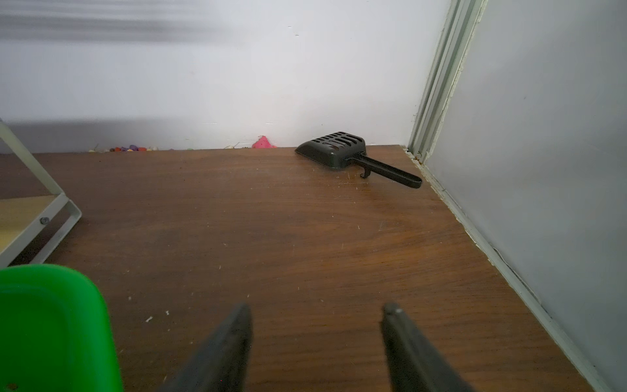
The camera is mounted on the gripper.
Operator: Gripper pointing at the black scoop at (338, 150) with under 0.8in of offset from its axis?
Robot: no
